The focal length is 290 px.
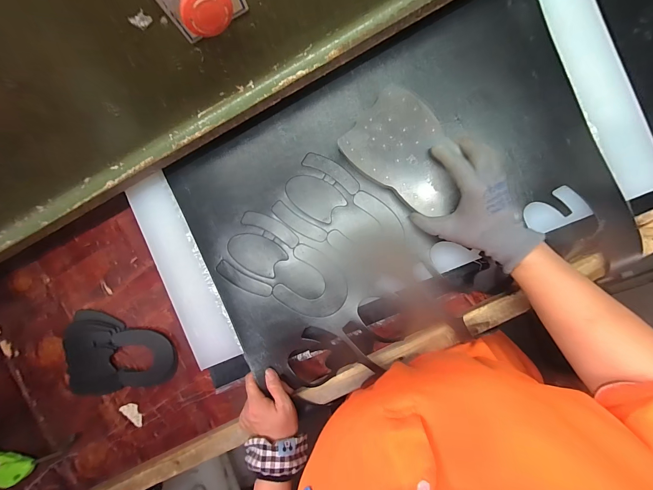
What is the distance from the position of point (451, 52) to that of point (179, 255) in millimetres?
476

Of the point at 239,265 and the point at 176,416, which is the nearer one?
the point at 239,265

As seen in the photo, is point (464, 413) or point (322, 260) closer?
point (464, 413)

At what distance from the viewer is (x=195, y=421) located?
481 millimetres

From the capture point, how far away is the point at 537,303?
33.4cm

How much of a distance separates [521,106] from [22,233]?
2.282 feet

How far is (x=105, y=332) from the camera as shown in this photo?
1.568 ft

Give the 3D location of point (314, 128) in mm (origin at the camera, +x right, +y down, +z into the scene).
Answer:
(-17, -166, 412)

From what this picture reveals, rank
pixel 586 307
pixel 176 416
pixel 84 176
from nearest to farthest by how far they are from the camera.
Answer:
pixel 586 307 → pixel 84 176 → pixel 176 416

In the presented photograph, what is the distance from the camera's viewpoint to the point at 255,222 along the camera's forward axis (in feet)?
1.402

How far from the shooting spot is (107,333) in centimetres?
47.8

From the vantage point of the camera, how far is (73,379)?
487 mm

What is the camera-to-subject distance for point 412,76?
15.66 inches

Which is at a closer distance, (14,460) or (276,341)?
(276,341)

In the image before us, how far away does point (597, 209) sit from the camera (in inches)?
15.41

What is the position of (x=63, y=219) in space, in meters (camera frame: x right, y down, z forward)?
(-0.357, -0.035, 0.395)

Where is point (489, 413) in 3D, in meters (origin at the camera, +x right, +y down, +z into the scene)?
(0.125, 0.129, 0.223)

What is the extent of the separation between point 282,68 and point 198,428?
1.822 ft

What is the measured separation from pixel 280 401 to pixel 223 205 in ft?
0.954

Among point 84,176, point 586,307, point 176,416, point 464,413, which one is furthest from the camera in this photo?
point 176,416

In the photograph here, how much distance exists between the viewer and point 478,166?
0.343 meters

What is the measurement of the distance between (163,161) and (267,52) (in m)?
0.191

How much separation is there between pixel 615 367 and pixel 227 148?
52.7 centimetres
